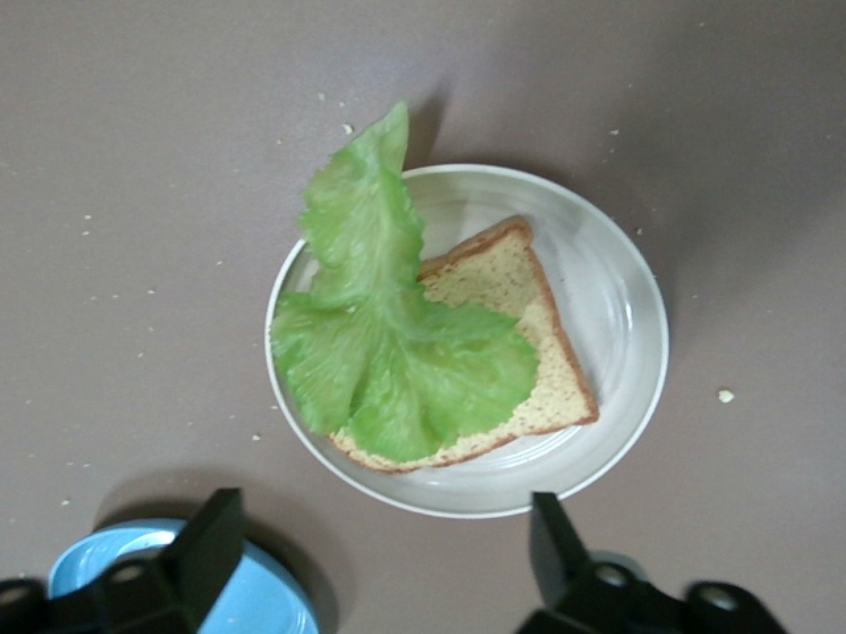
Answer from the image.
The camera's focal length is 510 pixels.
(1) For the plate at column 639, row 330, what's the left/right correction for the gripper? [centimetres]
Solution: 11.6 right
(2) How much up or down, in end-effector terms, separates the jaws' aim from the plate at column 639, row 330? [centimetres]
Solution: 4.4 up
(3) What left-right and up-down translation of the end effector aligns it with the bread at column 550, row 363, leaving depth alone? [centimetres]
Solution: 7.4 right, 2.6 up
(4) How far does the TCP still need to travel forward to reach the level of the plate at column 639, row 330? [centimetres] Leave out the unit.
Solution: 9.1
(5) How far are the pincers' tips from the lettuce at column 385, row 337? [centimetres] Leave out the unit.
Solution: 7.3
